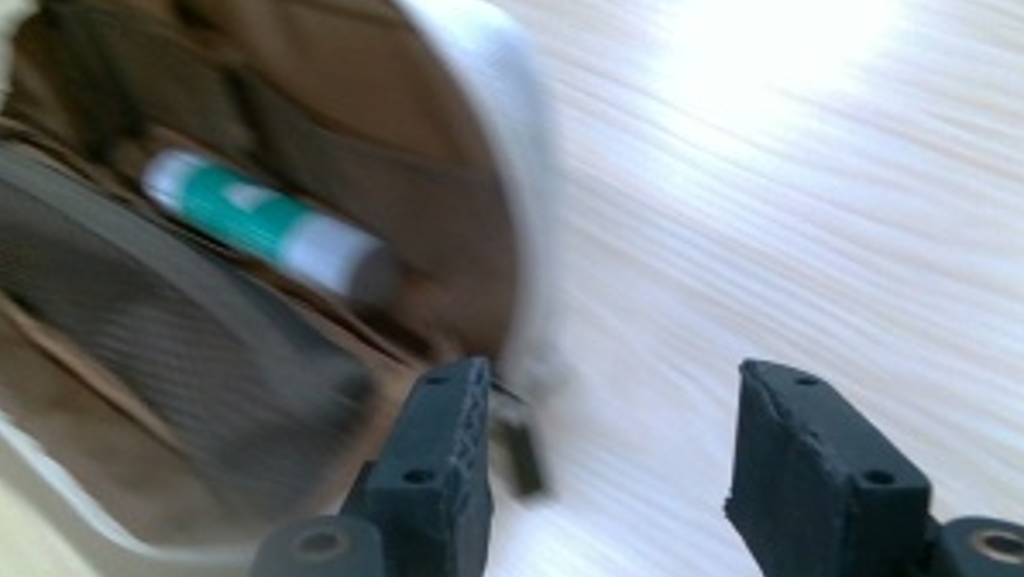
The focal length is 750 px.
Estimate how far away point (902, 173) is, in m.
0.272
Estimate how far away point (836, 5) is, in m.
0.346
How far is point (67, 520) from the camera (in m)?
0.210
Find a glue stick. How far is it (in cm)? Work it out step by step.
Pixel: (314, 245)
Endpoints: (259, 254), (285, 198)
Size in the image = √((285 - 259)² + (254 - 198)²) = 62 px
Physical size ≈ 1.9 cm
Distance from the camera = focal length × physical size / size in the image = 750 × 1.9 / 62 = 23.0 cm
